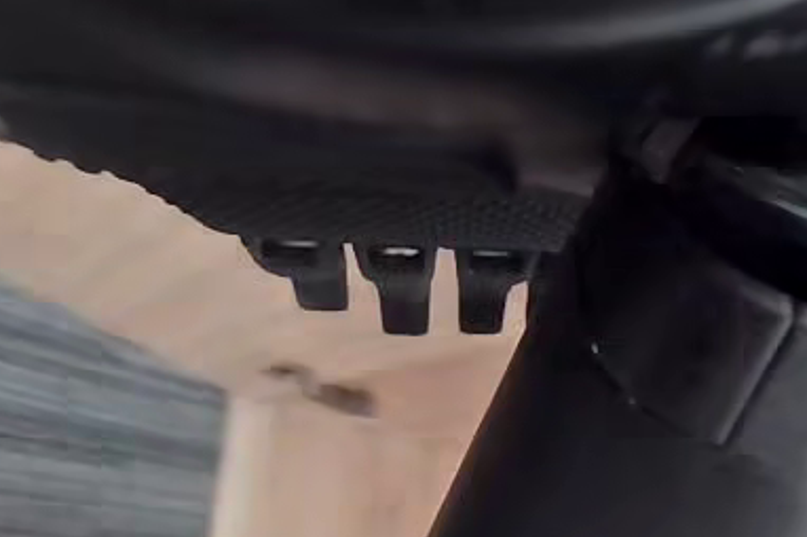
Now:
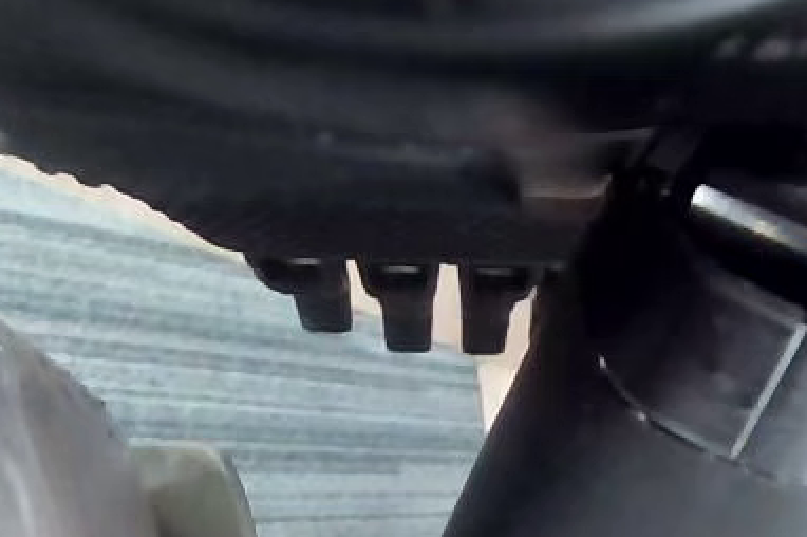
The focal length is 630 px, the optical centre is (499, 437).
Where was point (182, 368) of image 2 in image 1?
out of view
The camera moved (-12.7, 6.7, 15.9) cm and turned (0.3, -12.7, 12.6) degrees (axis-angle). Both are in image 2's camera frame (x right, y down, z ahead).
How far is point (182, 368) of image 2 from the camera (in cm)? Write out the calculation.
Match in image 1: out of view, so can't triangulate
Estimated depth: about 44.0 cm
